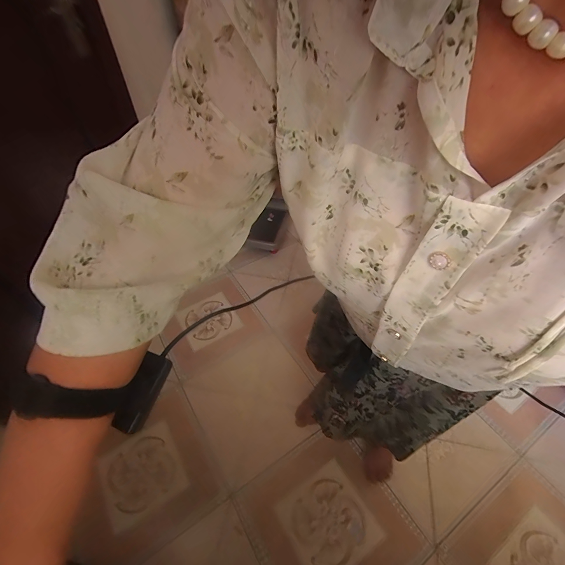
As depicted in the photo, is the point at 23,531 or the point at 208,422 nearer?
the point at 23,531

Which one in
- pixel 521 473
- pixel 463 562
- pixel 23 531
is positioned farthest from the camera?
pixel 521 473

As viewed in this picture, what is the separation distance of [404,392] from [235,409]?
0.774m

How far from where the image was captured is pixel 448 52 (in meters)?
0.142

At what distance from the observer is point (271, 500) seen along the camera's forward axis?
3.124 ft

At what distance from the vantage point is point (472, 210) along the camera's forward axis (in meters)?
0.176

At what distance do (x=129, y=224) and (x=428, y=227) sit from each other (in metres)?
0.203

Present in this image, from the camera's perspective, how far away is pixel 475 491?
944 mm

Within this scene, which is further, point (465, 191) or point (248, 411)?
point (248, 411)

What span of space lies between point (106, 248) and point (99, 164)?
59mm

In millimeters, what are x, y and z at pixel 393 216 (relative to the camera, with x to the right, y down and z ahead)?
(78, -46, 215)

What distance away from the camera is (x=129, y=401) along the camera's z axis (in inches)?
10.59

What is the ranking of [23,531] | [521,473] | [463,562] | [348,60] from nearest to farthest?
1. [348,60]
2. [23,531]
3. [463,562]
4. [521,473]

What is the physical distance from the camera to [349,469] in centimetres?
99.6

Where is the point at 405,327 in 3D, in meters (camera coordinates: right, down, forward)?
(0.103, 0.037, 0.255)

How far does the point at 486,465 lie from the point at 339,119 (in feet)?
4.026

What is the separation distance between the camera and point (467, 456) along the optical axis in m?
1.004

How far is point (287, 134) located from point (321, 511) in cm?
108.2

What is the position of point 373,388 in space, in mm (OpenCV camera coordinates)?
(180, 208, 602)

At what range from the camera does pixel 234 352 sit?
131.0 cm

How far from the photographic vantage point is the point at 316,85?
0.178 metres

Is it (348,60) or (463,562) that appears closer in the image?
(348,60)
